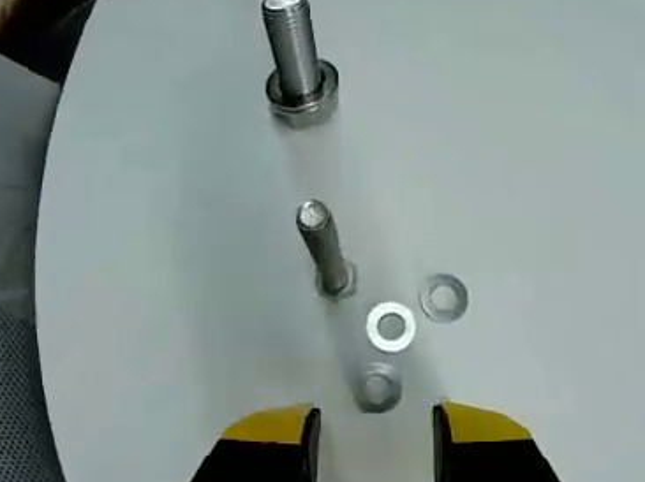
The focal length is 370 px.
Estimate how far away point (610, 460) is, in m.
0.118
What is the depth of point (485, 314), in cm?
14.7
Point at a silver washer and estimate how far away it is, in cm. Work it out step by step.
Position in the image: (392, 345)
Endpoints: (391, 301), (391, 352)
Span in the image = 352 − 301 = 51 px
Real span ≈ 2.1 cm
Depth = focal length × real span ÷ span in the image = 370 × 2.1 ÷ 51 = 15.2 cm
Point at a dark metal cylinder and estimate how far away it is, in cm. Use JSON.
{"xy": [286, 7], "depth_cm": 11.8}
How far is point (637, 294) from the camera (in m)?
0.145
